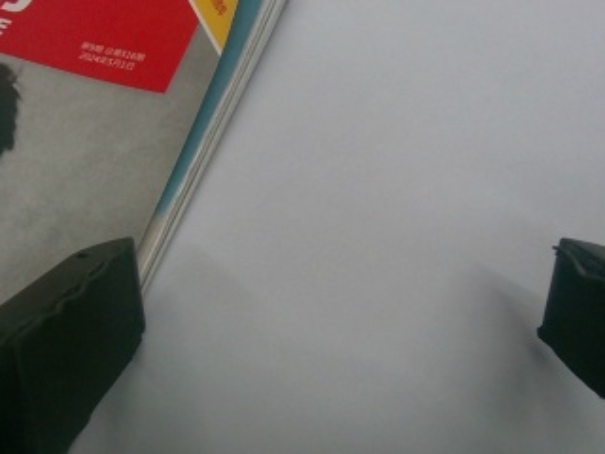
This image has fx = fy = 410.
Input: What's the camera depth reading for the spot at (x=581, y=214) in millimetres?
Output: ~119 millimeters
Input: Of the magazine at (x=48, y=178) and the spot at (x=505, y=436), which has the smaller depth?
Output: the spot at (x=505, y=436)
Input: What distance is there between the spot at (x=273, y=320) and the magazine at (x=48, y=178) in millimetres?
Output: ~76 millimeters
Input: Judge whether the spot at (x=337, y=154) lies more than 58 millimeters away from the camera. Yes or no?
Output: yes
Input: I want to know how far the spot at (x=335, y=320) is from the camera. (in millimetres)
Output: ~102 millimeters
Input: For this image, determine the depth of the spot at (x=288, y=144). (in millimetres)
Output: ~123 millimeters
